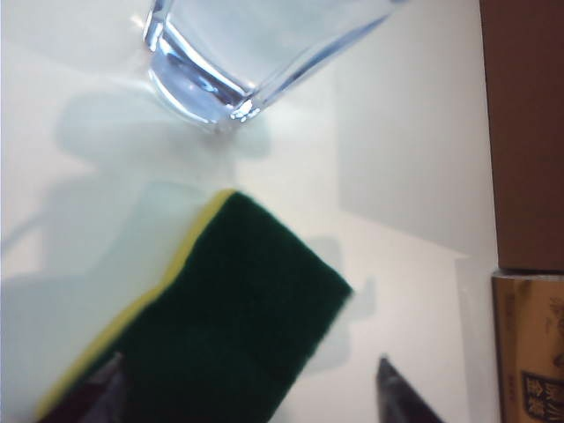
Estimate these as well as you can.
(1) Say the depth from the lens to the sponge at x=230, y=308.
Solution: 17 cm
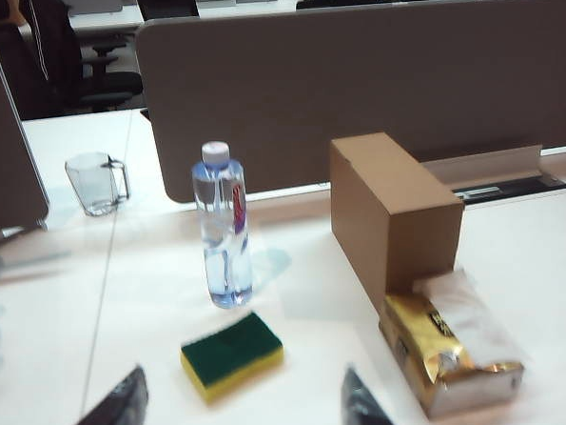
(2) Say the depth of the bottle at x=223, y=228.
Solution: 55 cm
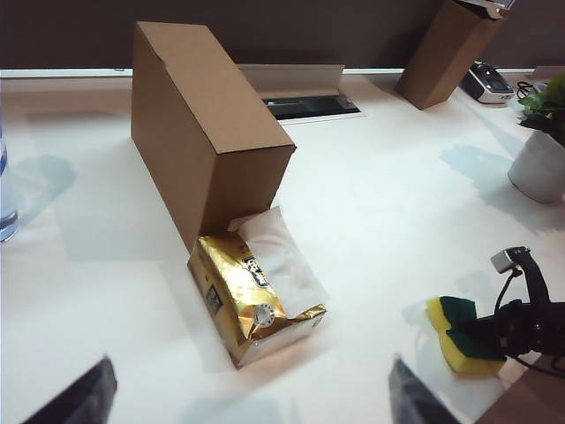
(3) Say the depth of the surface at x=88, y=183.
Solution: 51 cm
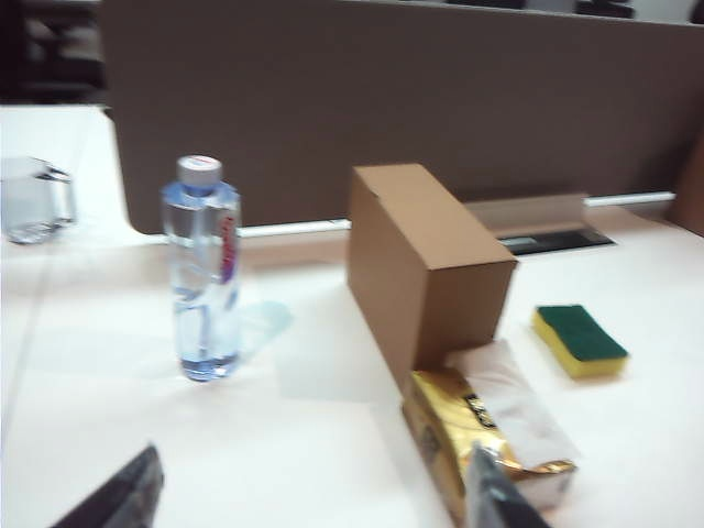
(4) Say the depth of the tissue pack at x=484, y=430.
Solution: 43 cm
